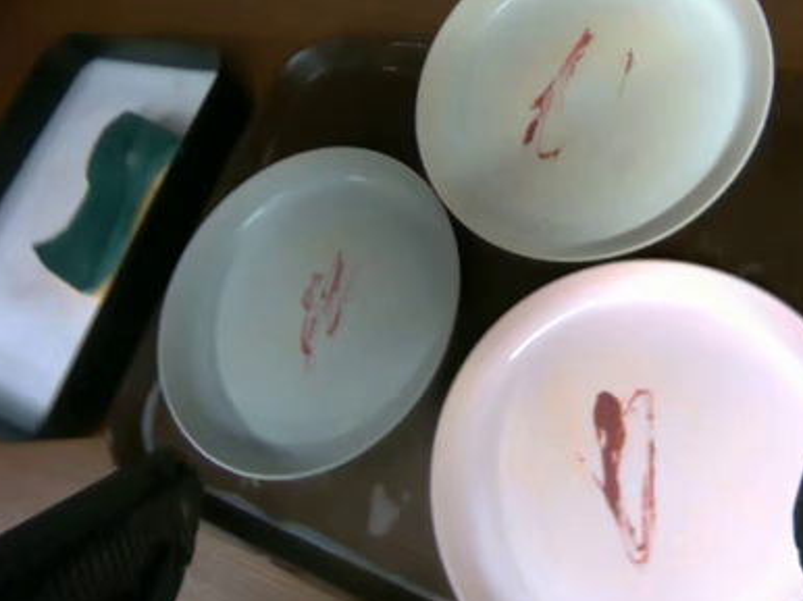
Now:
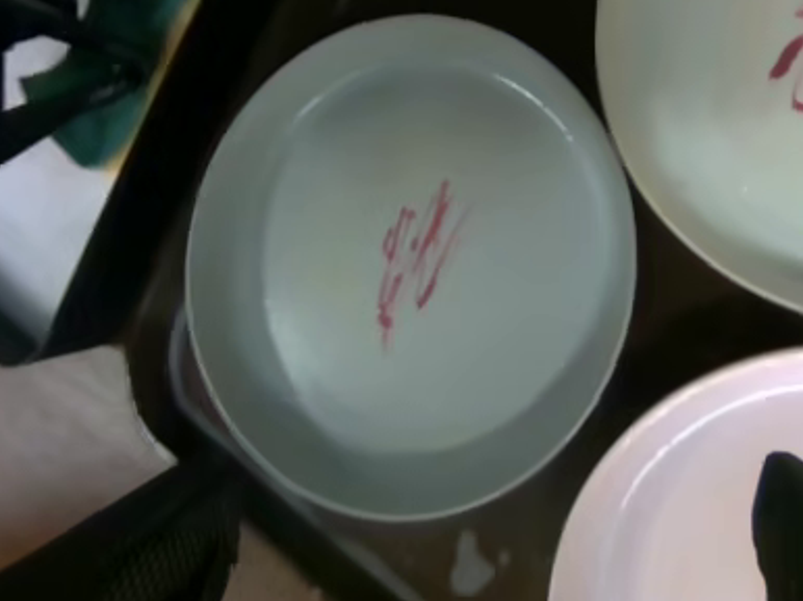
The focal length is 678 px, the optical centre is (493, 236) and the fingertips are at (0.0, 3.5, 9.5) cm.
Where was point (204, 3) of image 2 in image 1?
[173, 166]
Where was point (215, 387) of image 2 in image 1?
[185, 427]
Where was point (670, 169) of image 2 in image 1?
[479, 205]
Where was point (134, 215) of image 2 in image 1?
[115, 323]
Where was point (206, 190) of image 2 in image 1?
[174, 285]
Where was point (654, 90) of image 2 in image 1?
[460, 162]
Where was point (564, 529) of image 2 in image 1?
[436, 433]
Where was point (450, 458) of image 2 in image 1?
[359, 432]
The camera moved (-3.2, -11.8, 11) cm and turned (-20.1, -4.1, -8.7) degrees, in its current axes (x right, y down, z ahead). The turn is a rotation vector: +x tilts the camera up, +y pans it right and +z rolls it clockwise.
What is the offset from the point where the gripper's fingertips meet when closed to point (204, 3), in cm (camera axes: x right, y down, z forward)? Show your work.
Match in image 1: (173, 166)
Lens distortion: small
Corrected for the turn = (173, 166) rotated by (20.1, 4.1, 8.7) degrees = (232, -138)
Parallax in y = -138 − 3 = -141 px
Pixels from centre = -138 − 236 = -374 px
Depth = (focal length × move down − pixels from centre × move ahead) / parallax = (678 × (-11.8) − (-374) × 11) / (-141) = (-8000.4 − (-4114)) / (-141) = -3886.4 / (-141) = 27.6 cm
Right of the camera = (x − centre x) × depth / focal length = (204 − 493) × 27.6 / 678 = -11.8 cm
Down from the camera = (y − centre y) × depth / focal length = (3 − 236) × 27.6 / 678 = -9.5 cm
From the fingertips = (right, down, depth) − fingertips = (-11.8, -9.5, 27.6) − (0.0, 3.5, 9.5) = (-11.8, -13.0, 18.1) cm
Between the fingers? no
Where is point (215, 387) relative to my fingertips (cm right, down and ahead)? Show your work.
Match in image 1: (185, 427)
Lens distortion: small
Corrected for the turn = (185, 427) rotated by (20.1, 4.1, 8.7) degrees = (242, 141)
Parallax in y = 141 − 387 = -246 px
Pixels from centre = 141 − 236 = -95 px
Depth = (focal length × move down − pixels from centre × move ahead) / parallax = (678 × (-11.8) − (-95) × 11) / (-246) = (-8000.4 − (-1045)) / (-246) = -6955.4 / (-246) = 28.3 cm
Right of the camera = (x − centre x) × depth / focal length = (215 − 493) × 28.3 / 678 = -11.6 cm
Down from the camera = (y − centre y) × depth / focal length = (387 − 236) × 28.3 / 678 = 6.3 cm
From the fingertips = (right, down, depth) − fingertips = (-11.6, 6.3, 28.3) − (0.0, 3.5, 9.5) = (-11.6, 2.8, 18.8) cm
Between the fingers? no
